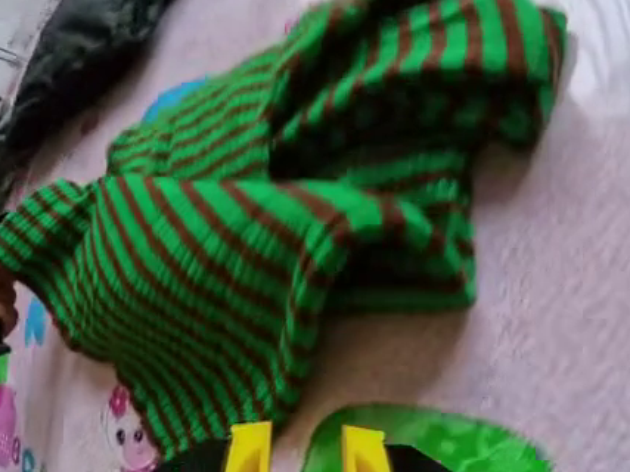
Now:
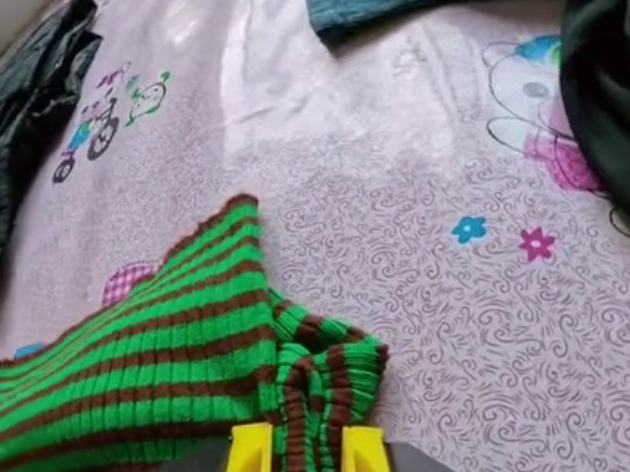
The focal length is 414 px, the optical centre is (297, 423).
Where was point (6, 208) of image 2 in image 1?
[158, 1]
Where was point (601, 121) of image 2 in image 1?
out of view
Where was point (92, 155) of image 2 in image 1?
out of view
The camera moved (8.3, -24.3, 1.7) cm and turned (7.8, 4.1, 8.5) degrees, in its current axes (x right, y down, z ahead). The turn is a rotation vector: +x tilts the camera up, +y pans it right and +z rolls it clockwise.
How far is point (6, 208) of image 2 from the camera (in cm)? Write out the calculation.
Same point in image 1: (158, 1)
Lens distortion: too large to triangulate
Depth by eye ≈ 46.3 cm
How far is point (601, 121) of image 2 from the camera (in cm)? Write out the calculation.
Same point in image 1: out of view, so can't triangulate
Depth by eye ≈ 14.3 cm
